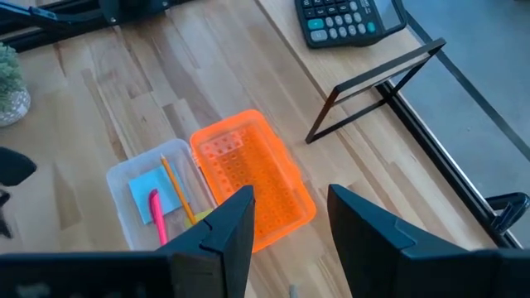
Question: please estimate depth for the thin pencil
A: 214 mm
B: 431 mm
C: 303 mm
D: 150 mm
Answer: B

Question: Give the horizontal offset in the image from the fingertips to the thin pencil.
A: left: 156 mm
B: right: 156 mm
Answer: A

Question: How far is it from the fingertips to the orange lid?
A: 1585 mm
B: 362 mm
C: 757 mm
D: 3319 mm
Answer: B

